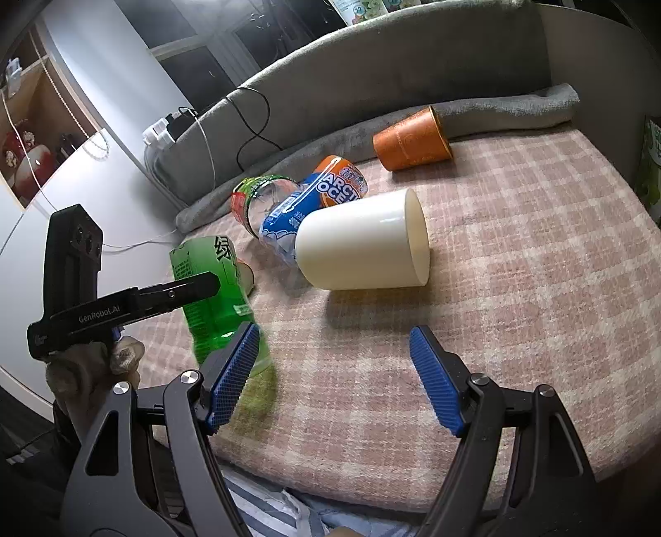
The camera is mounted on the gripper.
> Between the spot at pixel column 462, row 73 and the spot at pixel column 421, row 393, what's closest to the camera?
spot at pixel column 421, row 393
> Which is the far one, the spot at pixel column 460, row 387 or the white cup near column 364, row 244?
white cup near column 364, row 244
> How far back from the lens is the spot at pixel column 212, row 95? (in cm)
82.9
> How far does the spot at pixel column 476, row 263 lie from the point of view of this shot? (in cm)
18.2
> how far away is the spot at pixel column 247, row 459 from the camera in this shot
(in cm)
16.0
